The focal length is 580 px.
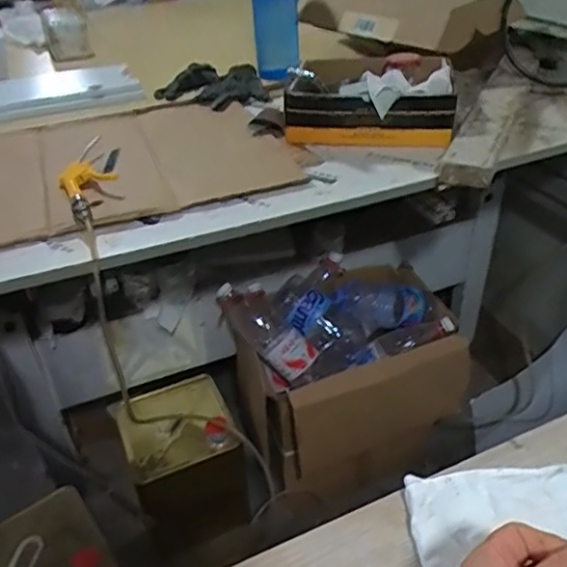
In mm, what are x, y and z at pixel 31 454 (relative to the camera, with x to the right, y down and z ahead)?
(-722, 490, 1653)

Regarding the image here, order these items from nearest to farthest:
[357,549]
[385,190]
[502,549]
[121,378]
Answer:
[502,549], [357,549], [385,190], [121,378]

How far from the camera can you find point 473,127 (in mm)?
1005

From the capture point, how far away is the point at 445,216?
1055mm

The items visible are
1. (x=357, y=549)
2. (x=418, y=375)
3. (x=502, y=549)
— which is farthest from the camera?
(x=418, y=375)

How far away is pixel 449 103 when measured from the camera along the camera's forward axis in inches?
39.10

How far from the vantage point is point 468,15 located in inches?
45.22

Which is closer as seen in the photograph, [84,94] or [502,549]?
[502,549]

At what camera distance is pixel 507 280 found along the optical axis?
63.60 inches

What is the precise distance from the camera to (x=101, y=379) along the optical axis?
1.36m

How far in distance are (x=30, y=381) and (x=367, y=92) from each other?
870 millimetres

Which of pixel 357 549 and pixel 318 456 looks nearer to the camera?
pixel 357 549

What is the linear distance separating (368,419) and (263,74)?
0.82 m

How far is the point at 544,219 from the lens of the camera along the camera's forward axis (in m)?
1.45

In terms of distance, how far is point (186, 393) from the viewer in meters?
1.47

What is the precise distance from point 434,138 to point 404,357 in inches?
17.60

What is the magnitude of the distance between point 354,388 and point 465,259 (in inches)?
24.92

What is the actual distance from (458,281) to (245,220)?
3.182 feet

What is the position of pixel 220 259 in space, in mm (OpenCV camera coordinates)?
(-144, -54, 1313)

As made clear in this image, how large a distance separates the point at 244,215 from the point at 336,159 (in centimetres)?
23.8

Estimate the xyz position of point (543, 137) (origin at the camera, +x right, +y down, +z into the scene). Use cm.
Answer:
(48.2, -27.1, 107.1)

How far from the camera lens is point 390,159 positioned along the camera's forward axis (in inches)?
40.44

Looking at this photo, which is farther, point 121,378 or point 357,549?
point 121,378
